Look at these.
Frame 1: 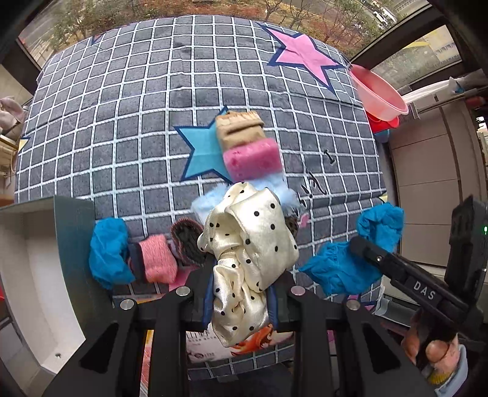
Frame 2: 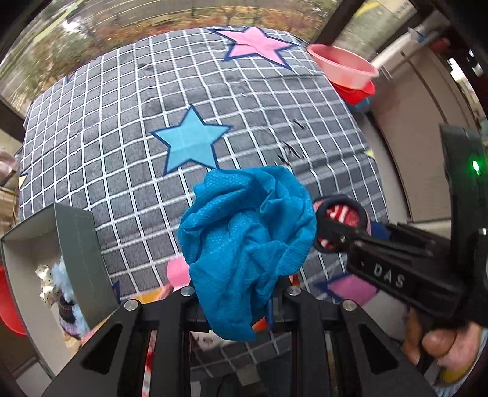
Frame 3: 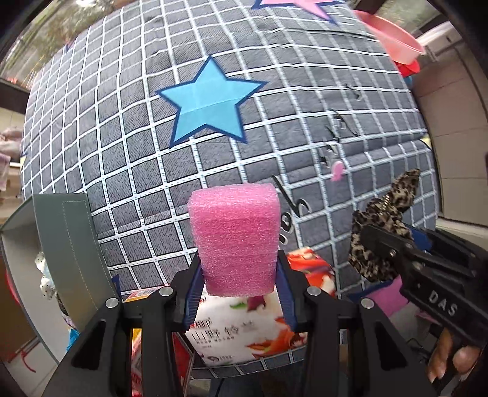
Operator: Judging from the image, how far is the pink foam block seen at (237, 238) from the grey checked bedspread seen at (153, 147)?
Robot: ~0.182 m
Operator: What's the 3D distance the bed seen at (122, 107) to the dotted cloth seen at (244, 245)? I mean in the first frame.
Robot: Roughly 0.313 m in a straight line.
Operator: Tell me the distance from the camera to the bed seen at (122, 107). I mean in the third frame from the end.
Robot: About 0.236 m from the camera.
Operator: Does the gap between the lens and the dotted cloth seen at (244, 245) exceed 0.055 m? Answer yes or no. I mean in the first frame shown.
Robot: Yes.
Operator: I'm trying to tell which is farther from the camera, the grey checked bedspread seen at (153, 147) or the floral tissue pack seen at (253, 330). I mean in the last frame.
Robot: Farther: the grey checked bedspread
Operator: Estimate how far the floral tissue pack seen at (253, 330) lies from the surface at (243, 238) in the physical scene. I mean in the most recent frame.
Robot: ~0.126 m
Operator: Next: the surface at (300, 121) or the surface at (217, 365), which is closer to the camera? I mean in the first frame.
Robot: Closer: the surface at (217, 365)
